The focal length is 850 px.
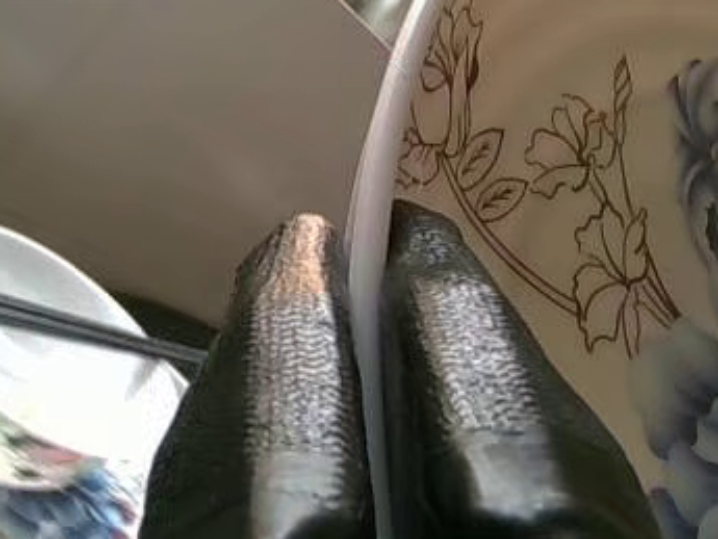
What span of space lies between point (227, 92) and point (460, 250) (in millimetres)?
459

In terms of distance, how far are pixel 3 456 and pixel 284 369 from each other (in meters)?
0.245

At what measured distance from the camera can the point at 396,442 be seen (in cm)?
7.0

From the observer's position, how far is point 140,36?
460 millimetres

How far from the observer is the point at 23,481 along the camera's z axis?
0.291 m

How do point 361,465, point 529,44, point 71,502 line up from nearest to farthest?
1. point 361,465
2. point 529,44
3. point 71,502

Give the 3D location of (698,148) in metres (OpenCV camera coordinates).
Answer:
(0.059, -0.022, 0.153)

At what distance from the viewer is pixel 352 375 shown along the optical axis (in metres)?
0.066

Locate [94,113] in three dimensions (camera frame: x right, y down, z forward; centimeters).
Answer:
(-15.6, -9.1, 47.4)

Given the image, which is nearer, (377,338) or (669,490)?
(377,338)

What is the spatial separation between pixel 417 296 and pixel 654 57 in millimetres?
92

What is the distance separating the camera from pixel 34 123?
45.8 cm

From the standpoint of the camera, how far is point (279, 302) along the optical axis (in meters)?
0.071

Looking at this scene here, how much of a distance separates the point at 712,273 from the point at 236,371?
114 mm

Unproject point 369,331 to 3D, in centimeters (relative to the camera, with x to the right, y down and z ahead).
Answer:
(0.1, 0.5, 7.7)

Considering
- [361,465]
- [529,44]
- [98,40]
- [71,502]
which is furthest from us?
[98,40]

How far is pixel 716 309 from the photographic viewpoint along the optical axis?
0.504ft

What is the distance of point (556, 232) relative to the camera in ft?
0.455

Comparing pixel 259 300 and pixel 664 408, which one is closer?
pixel 259 300

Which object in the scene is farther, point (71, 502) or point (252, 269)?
point (71, 502)

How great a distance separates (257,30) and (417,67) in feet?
1.436

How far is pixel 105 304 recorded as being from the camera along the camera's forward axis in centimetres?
38.1

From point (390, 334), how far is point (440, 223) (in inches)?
0.59
